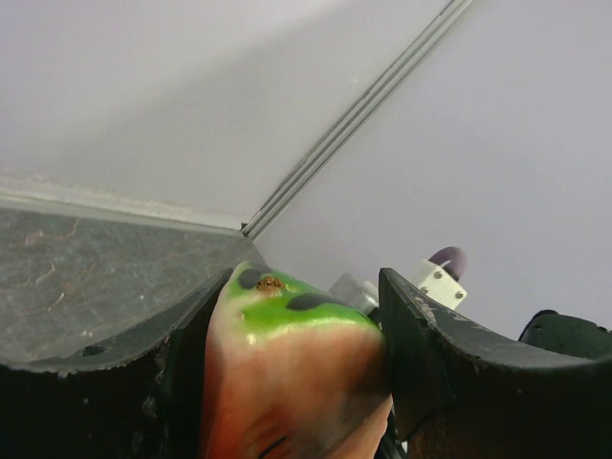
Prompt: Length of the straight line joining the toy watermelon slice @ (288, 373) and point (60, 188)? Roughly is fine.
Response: approx. 63 cm

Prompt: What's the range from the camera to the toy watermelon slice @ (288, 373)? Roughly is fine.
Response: approx. 9 cm

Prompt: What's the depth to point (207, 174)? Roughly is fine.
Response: approx. 76 cm

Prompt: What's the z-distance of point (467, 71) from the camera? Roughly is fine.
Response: approx. 75 cm

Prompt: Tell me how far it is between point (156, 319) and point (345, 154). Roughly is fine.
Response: approx. 81 cm

